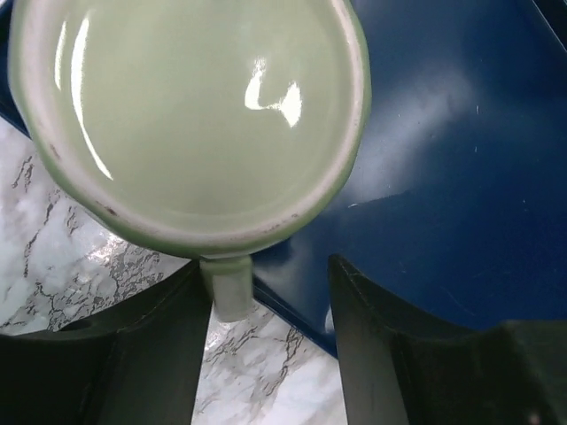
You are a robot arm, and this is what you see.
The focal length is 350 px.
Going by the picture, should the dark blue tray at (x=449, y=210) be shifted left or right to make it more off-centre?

Right.

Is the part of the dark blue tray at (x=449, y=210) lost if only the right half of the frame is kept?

No.

